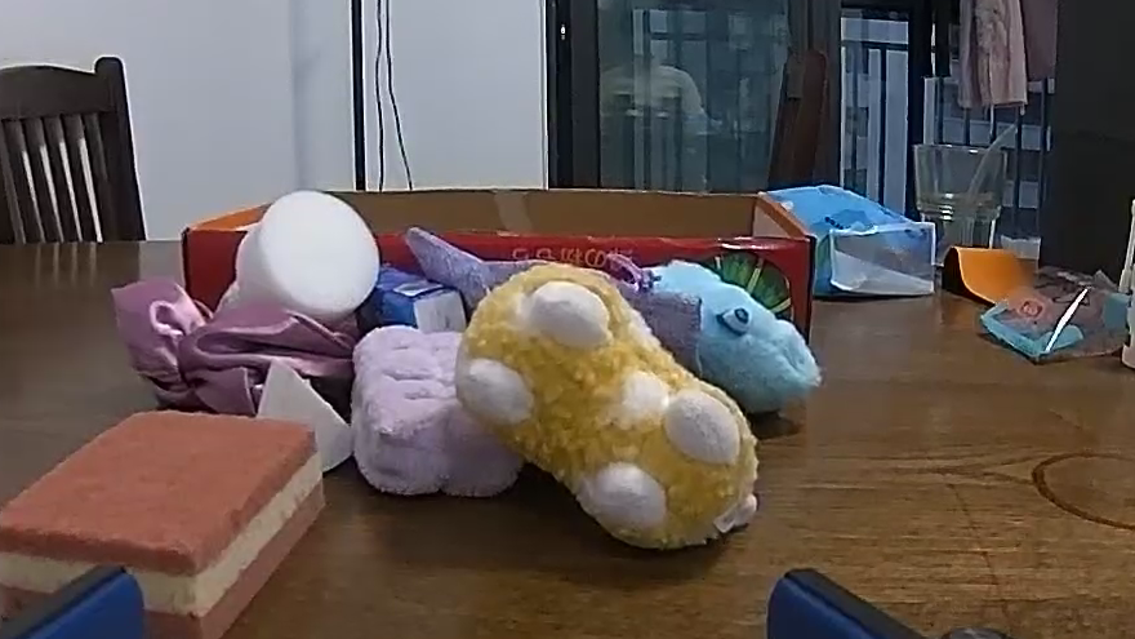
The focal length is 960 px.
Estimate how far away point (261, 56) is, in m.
2.009
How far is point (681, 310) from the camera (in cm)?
35.9
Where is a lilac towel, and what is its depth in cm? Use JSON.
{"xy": [419, 413], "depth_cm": 32.1}
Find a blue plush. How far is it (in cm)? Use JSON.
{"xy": [755, 342], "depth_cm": 36.6}
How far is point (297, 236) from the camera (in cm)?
41.2
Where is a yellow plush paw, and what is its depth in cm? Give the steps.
Position in the image: (606, 407)
Opposite edges: (485, 297), (742, 528)
Apparent size = sqrt((742 - 485)^2 + (528 - 297)^2) = 346 px
Physical size ≈ 10.6 cm
Depth = focal length * physical size / apparent size = 960 * 10.6 / 346 = 29.4 cm
